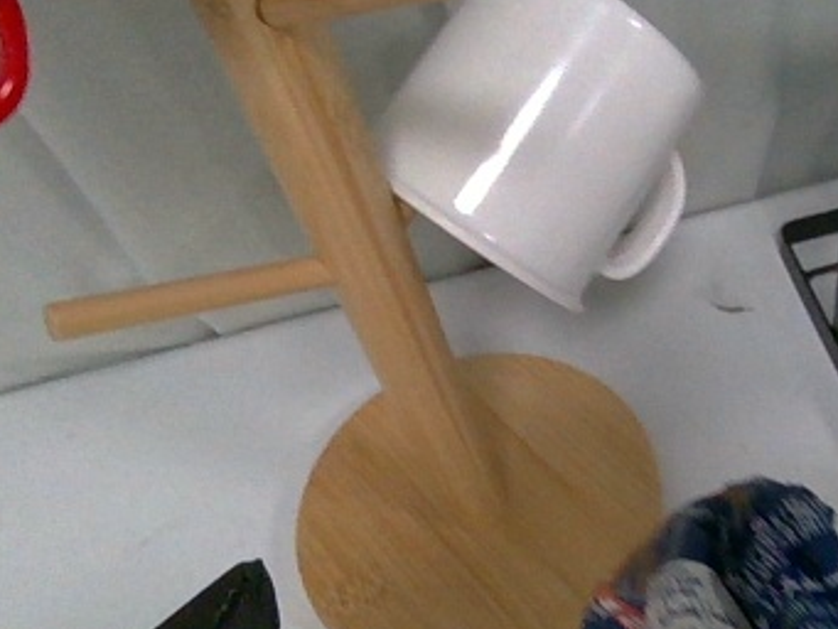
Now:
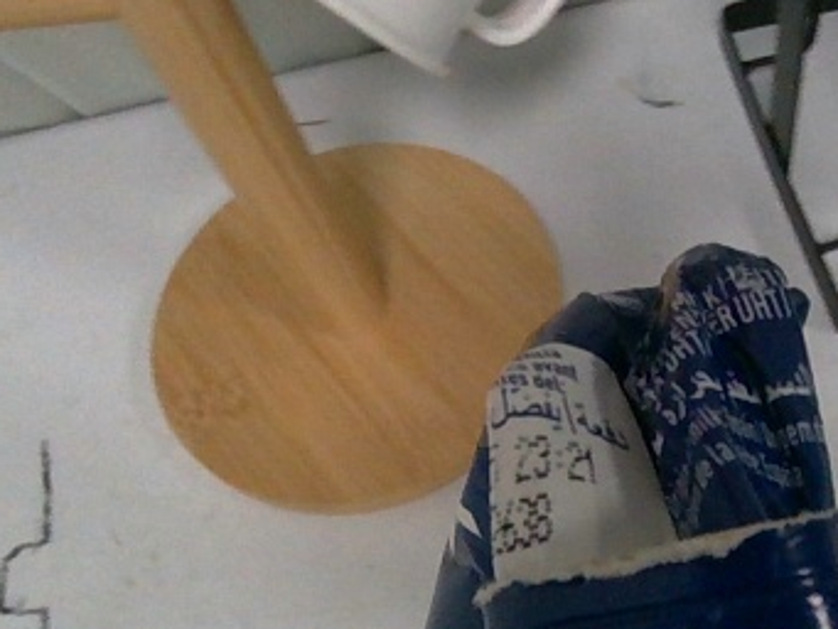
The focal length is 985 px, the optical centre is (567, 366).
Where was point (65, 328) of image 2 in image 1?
[210, 526]
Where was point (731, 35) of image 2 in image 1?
[790, 247]
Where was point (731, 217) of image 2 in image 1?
[806, 410]
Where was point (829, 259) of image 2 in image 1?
out of view
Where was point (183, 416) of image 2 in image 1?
[327, 605]
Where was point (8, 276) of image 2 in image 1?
[157, 480]
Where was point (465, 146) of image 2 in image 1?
[562, 352]
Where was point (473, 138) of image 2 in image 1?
[568, 346]
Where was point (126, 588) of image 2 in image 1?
out of view
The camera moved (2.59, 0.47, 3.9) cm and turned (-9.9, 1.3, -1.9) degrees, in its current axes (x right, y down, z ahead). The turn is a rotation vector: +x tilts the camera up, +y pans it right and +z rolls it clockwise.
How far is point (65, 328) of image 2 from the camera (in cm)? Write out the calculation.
Same point in image 1: (210, 526)
Lens distortion: small
With the camera's turn undone = (210, 526) rotated by (9.9, -1.3, 1.9) degrees = (187, 343)
Disparity in x = 187 - 65 = 122 px
Pixels from centre = 187 - 567 = -380 px
Depth = (focal length * move right - pixels from centre * move ahead) / disparity = (985 * 2.59 - (-380) * 3.9) / 122 = (2551.15 - (-1482)) / 122 = 4033.15 / 122 = 33.1 cm
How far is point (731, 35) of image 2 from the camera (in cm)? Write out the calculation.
Same point in image 1: (790, 247)
Lens distortion: small
With the camera's turn undone = (790, 247) rotated by (9.9, -1.3, 1.9) degrees = (781, 77)
Disparity in x = 781 - 731 = 50 px
Pixels from centre = 781 - 567 = 214 px
Depth = (focal length * move right - pixels from centre * move ahead) / disparity = (985 * 2.59 - 214 * 3.9) / 50 = (2551.15 - 834.6) / 50 = 1716.55 / 50 = 34.3 cm
